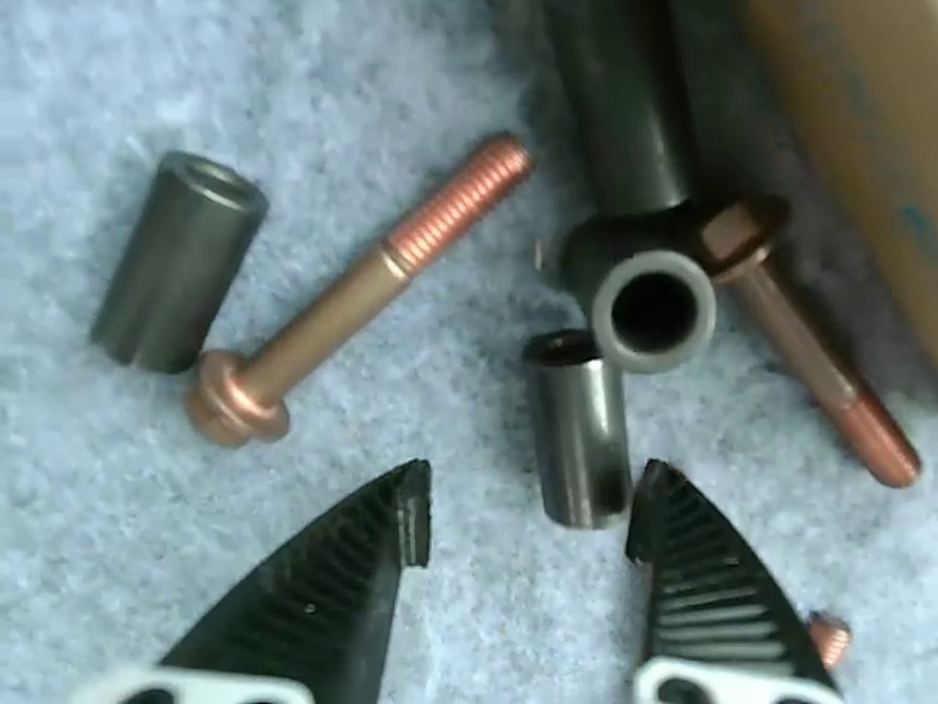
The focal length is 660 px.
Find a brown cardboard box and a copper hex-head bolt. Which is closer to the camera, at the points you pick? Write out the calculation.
Brown cardboard box: pixel (852, 62), depth: about 8.0 cm
Copper hex-head bolt: pixel (236, 407), depth: about 11.6 cm
Depths: 8.0 < 11.6
Closer: brown cardboard box
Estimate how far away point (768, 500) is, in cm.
14.1
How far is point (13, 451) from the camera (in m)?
0.134
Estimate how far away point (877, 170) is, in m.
0.093
